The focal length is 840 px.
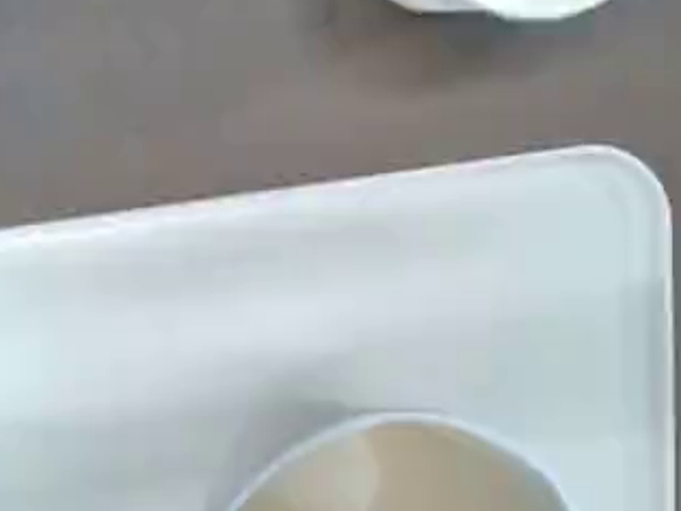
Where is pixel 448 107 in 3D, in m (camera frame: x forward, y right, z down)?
(0.328, 0.040, -0.055)

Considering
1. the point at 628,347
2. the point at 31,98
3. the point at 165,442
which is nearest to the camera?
the point at 31,98

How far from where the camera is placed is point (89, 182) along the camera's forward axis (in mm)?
308

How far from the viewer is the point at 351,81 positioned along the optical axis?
1.049ft

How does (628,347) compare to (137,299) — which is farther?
(628,347)

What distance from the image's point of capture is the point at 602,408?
35.1 centimetres

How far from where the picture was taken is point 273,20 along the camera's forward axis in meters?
0.312

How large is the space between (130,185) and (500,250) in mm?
145

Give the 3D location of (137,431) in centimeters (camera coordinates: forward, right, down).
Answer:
(32.0, -8.0, 6.9)

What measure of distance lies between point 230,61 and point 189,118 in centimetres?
2.5

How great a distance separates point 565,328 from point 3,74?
236 mm

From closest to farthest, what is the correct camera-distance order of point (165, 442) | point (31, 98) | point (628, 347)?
1. point (31, 98)
2. point (165, 442)
3. point (628, 347)

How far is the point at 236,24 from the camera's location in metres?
0.310

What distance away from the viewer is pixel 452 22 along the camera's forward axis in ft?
1.061

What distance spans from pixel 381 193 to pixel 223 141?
63 mm

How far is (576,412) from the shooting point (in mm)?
350

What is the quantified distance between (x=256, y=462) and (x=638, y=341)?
163mm

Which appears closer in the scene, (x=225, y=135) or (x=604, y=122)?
(x=225, y=135)

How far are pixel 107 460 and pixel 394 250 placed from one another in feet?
0.458

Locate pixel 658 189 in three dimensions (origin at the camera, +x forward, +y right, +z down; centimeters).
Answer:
(34.2, 12.3, -2.5)

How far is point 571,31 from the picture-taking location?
331 millimetres

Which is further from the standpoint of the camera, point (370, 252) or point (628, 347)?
point (628, 347)

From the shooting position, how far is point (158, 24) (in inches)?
12.00
